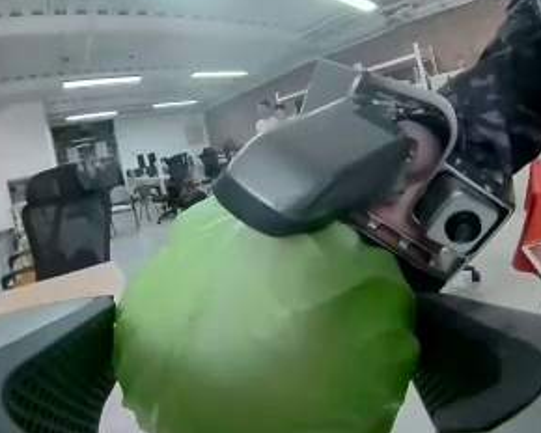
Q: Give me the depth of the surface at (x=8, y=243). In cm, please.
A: 401.7cm
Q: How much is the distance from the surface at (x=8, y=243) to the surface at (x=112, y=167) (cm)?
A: 245.4cm
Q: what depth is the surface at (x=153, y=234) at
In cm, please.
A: 405.7cm
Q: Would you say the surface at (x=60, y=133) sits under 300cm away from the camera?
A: no
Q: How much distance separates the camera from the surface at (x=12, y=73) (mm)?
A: 2937mm
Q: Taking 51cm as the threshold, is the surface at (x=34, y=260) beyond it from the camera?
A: yes
